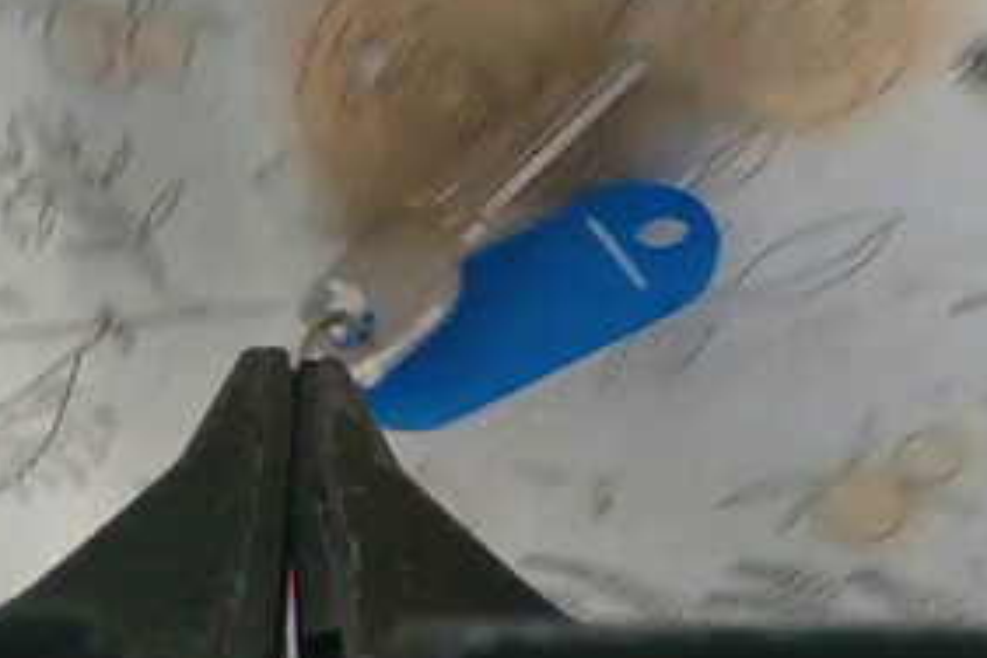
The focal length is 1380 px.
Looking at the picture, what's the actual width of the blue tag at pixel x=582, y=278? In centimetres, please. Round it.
Side to side, the width of the blue tag at pixel x=582, y=278 is about 2 centimeters.
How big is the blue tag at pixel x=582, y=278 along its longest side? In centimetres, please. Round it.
The longest visible dimension of the blue tag at pixel x=582, y=278 is 4 centimeters.
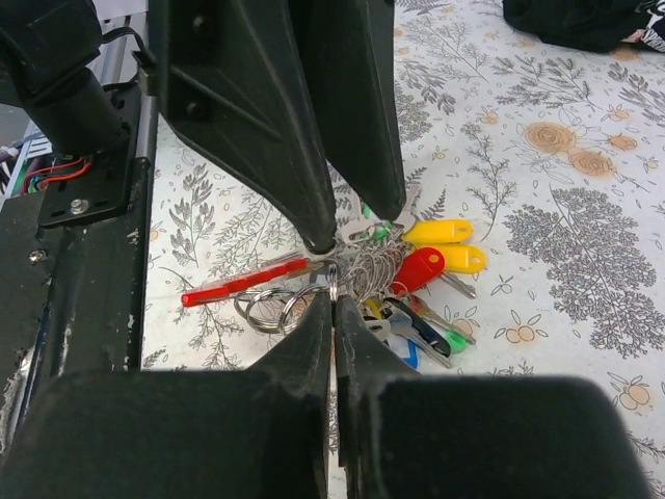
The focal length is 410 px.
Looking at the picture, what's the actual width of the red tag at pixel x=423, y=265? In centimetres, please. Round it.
Side to side, the width of the red tag at pixel x=423, y=265 is about 2 centimeters.
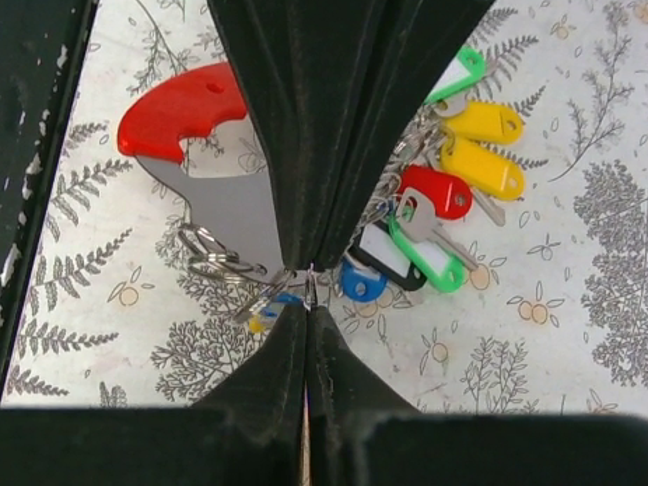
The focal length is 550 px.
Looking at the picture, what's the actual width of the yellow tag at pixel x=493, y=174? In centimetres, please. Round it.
Side to side, the width of the yellow tag at pixel x=493, y=174 is about 2 centimeters.
